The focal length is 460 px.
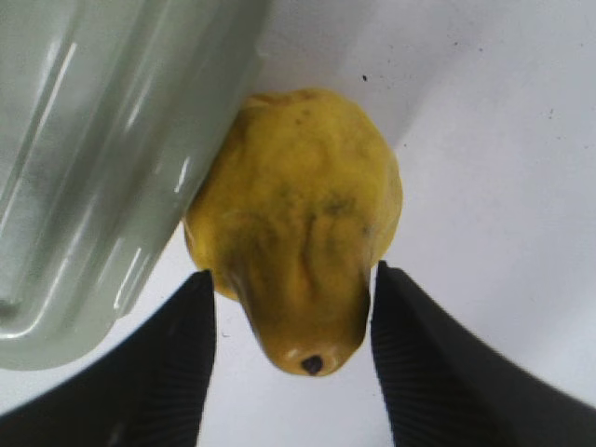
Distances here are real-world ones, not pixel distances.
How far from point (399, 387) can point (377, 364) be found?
0.018 metres

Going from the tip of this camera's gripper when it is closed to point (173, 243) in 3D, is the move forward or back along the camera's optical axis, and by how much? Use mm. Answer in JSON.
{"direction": "forward", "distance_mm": 63}

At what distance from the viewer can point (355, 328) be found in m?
0.108

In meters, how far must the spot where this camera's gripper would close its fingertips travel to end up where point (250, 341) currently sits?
0.101

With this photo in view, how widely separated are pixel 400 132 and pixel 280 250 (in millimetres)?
91

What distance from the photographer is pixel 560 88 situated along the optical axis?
0.182m

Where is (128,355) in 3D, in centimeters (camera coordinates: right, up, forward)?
(-3.0, -2.6, 7.9)

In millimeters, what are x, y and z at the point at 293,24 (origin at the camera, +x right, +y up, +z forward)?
(-2, 62, 157)

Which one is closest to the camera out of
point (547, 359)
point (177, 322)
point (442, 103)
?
point (177, 322)

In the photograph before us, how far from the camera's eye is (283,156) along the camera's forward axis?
11.9 centimetres

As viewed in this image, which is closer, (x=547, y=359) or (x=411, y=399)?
(x=411, y=399)

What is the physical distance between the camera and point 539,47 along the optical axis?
0.174 metres

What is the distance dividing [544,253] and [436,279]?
0.053 metres

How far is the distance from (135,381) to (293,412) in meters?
0.184

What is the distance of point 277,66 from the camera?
0.163 metres

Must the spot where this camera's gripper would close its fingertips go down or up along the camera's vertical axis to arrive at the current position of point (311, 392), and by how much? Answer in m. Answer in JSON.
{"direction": "down", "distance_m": 0.069}

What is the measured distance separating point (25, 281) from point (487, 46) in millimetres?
191

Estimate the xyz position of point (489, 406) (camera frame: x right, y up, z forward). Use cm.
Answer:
(2.6, -2.8, 6.4)

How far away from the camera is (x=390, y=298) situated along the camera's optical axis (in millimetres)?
104

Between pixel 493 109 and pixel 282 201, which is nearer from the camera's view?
pixel 282 201

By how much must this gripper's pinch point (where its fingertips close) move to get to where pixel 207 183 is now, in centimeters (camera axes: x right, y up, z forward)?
(-2.5, 3.2, 0.9)

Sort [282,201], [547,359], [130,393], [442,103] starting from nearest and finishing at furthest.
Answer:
1. [130,393]
2. [282,201]
3. [442,103]
4. [547,359]

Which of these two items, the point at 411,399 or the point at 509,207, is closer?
the point at 411,399

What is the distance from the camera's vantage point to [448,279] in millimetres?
214

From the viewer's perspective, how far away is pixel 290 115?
0.125 m

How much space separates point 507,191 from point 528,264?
0.140 ft

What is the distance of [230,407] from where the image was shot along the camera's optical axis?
0.228m
